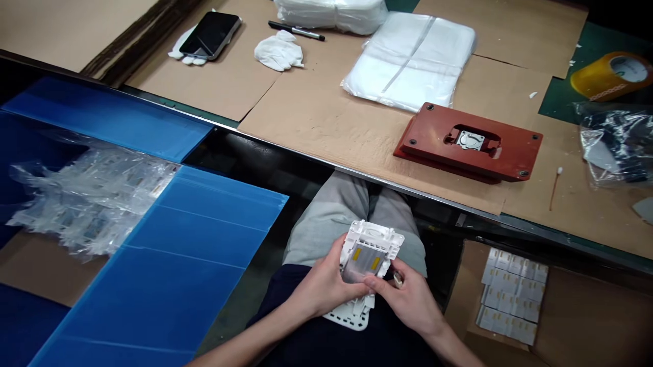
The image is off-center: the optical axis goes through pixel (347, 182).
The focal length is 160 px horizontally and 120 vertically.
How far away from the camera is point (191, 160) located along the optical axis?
97.0cm

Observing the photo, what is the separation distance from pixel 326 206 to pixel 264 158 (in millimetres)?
769

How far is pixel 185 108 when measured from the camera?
328 millimetres

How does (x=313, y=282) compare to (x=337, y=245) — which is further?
(x=337, y=245)

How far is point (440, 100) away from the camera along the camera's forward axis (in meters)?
0.337

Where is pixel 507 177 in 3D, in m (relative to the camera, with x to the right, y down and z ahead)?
(0.260, -0.011, 0.266)

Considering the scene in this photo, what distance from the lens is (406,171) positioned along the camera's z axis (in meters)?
0.316

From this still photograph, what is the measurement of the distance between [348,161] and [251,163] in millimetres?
906

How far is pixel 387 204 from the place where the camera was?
0.492 metres

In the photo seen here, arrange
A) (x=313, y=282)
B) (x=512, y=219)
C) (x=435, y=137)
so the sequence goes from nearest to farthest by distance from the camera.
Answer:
(x=313, y=282)
(x=435, y=137)
(x=512, y=219)

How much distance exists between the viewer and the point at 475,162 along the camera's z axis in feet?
0.862

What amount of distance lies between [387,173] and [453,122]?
0.155 metres

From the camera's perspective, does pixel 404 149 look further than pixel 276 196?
No

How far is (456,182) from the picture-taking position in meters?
0.316

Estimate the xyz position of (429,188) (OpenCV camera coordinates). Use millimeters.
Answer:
(155, 15, 311)

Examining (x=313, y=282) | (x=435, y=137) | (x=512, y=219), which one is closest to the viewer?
(x=313, y=282)

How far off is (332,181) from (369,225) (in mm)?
213

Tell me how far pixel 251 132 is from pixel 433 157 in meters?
0.342

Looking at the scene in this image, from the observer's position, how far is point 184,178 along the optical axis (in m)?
0.334

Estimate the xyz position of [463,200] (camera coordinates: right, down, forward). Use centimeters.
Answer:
(21.8, 4.3, 30.8)

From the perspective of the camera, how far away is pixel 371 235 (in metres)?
0.259

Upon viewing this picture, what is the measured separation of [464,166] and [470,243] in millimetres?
407

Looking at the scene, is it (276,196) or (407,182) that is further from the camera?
(276,196)
